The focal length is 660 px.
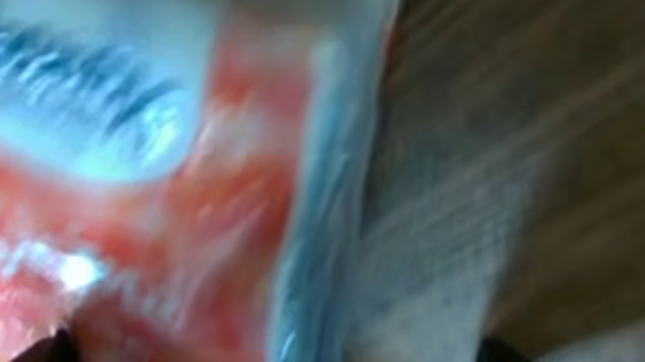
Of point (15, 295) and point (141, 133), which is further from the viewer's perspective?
point (15, 295)

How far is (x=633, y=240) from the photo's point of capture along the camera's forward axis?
86 mm

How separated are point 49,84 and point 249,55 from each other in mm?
23

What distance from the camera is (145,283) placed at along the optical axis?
0.077 m

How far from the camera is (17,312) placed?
0.088 metres

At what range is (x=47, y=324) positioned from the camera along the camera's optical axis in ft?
0.285

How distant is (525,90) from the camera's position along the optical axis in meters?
0.080

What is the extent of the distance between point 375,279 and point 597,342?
3.1 cm

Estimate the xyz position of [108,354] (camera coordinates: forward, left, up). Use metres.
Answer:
(0.085, 0.028, -0.022)

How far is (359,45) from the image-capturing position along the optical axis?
64mm

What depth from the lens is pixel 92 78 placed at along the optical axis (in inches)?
2.53

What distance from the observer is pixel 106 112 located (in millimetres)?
66

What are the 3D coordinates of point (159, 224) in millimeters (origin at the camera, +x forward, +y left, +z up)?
(72, 18, -5)

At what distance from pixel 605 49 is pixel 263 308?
48 mm

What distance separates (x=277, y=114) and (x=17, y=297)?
49 mm

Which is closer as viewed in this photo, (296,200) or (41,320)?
(296,200)

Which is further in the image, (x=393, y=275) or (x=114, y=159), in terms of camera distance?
(x=393, y=275)

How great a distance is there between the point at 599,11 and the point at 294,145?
1.49 inches

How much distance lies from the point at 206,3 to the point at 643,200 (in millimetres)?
58

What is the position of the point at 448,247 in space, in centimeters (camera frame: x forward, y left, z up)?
(9.5, -1.7, -0.9)

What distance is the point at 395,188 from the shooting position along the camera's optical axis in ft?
0.303
